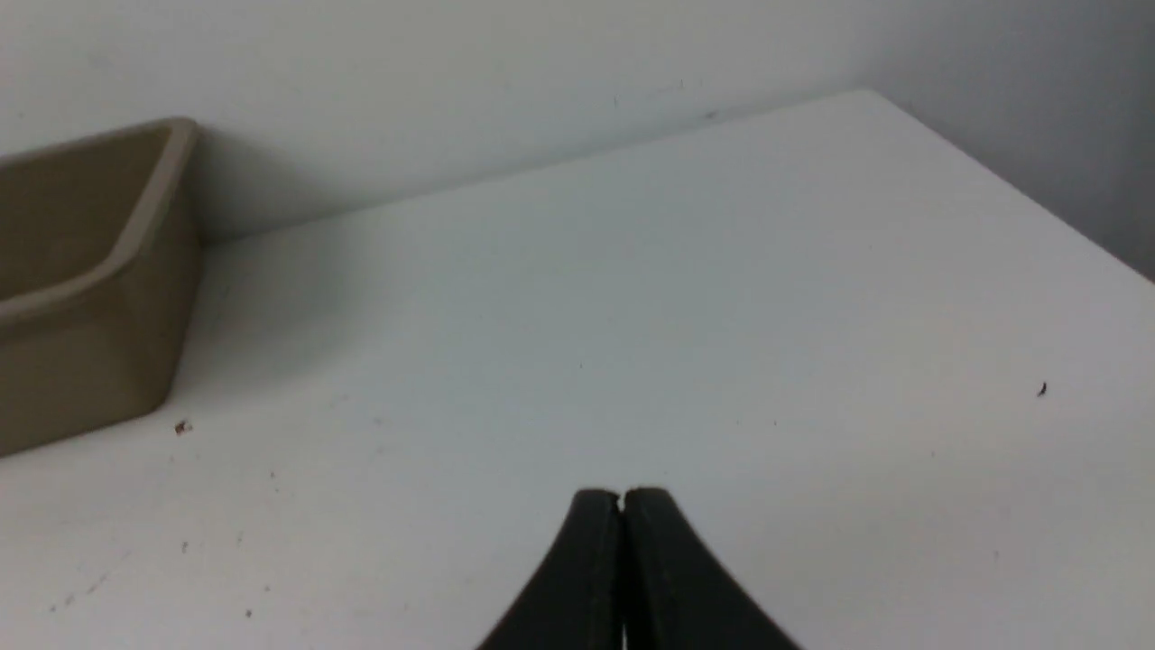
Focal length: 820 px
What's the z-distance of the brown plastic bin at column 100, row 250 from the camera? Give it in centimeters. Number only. 53.0
